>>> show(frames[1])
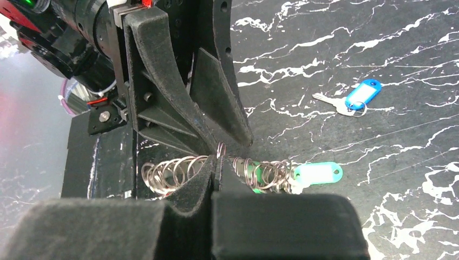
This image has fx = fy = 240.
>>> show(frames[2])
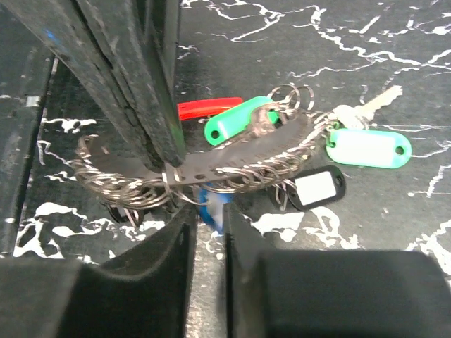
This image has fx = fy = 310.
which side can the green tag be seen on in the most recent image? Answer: right
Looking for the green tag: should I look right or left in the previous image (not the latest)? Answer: right
